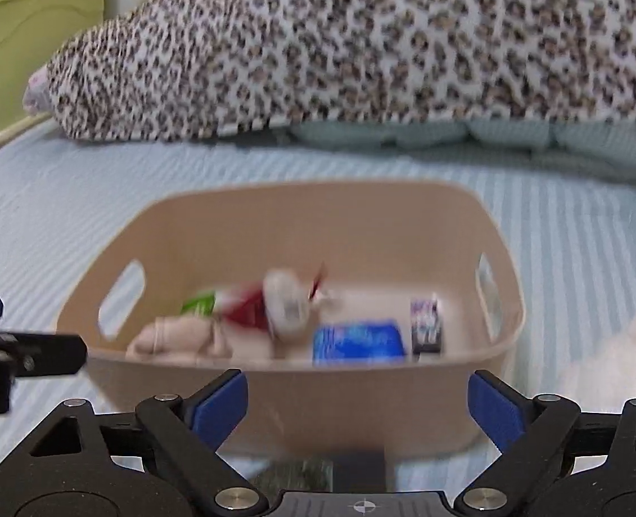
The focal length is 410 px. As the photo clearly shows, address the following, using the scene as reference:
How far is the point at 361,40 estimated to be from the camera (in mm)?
543

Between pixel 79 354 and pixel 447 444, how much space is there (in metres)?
0.211

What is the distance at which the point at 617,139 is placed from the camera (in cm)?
48.2

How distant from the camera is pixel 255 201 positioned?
37.0 centimetres

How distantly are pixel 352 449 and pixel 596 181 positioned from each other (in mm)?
554

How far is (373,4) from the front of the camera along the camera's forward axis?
20.55 inches

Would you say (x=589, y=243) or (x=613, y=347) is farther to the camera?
(x=589, y=243)

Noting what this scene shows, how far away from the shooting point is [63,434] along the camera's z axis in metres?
0.075

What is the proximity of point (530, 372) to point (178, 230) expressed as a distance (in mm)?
333

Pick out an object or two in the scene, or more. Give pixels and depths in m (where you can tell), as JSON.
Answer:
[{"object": "small patterned box", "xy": [427, 327], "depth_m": 0.327}, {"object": "beige bin", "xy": [501, 335]}, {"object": "blue pack", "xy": [358, 344], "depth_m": 0.304}, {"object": "pinkish cloth", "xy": [181, 338], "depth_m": 0.286}]

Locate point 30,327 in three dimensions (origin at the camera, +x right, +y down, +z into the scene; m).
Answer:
(-0.326, 0.071, 0.389)

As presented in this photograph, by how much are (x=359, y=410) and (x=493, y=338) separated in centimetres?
11.5

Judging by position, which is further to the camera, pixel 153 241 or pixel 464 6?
pixel 464 6

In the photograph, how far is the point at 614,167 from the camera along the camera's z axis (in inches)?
21.19

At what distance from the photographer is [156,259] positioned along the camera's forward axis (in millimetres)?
372

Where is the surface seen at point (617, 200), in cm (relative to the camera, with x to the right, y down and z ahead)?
(42.0, -8.9, 48.4)

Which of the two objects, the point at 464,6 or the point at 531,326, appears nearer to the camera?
the point at 531,326

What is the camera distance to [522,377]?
0.960 ft
